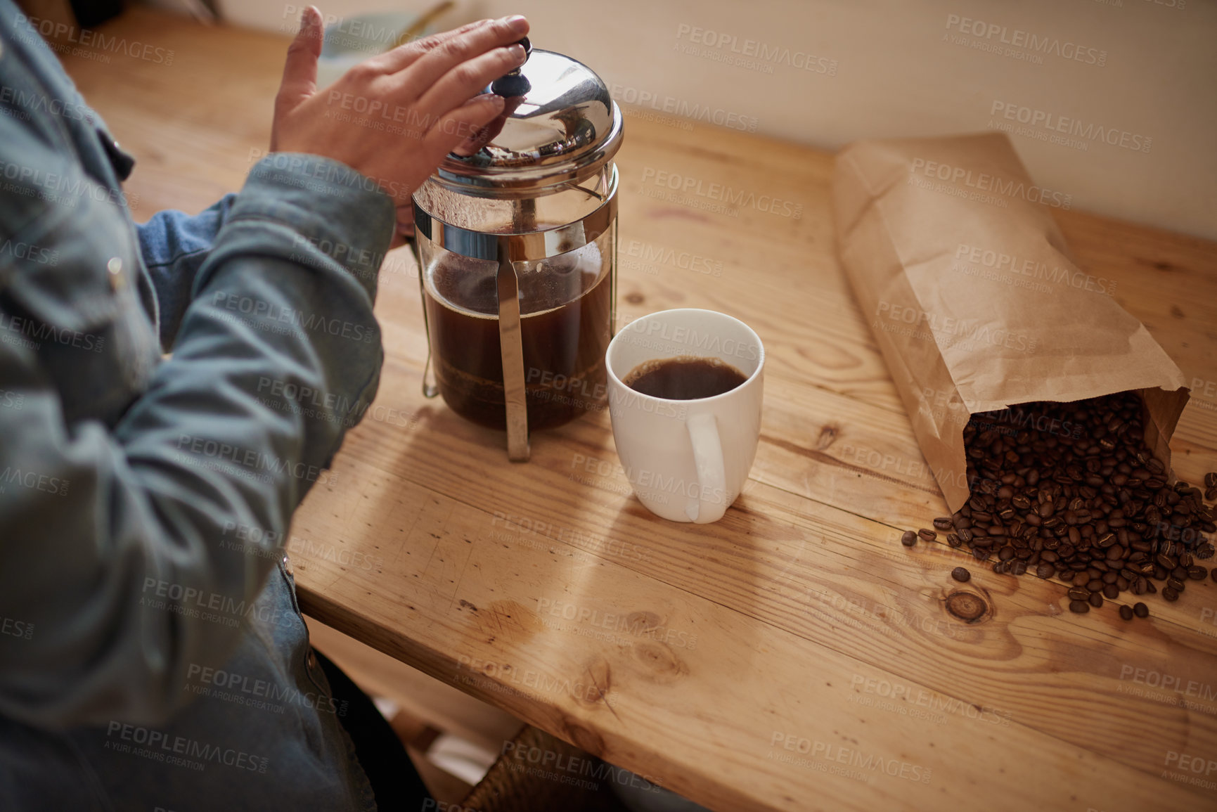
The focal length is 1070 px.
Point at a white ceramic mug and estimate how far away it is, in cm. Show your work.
Pixel: (685, 430)
Opposite edges: (685, 311), (687, 520)
Size in the image = √((687 - 685)² + (520 - 311)²) = 209 px
Actual size ≈ 10.3 cm
Distance from the camera = focal length × actual size / size in the image = 1070 × 10.3 / 209 = 52.7 cm
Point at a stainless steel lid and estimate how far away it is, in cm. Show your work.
Pixel: (542, 133)
Opposite edges: (461, 191), (602, 84)
Size in the image = √((602 - 461)² + (191 - 84)²) = 177 px
Actual size ≈ 8.1 cm
Distance from the camera = focal length × actual size / size in the image = 1070 × 8.1 / 177 = 49.0 cm
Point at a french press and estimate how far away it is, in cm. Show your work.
Pixel: (524, 256)
Opposite edges: (509, 457), (549, 51)
Size in the image = √((549 - 509)² + (457 - 51)²) = 408 px
Actual size ≈ 20.4 cm
Distance from the camera = focal length × actual size / size in the image = 1070 × 20.4 / 408 = 53.5 cm
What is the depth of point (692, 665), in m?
0.50
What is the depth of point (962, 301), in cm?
59.9
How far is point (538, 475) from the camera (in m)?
0.58
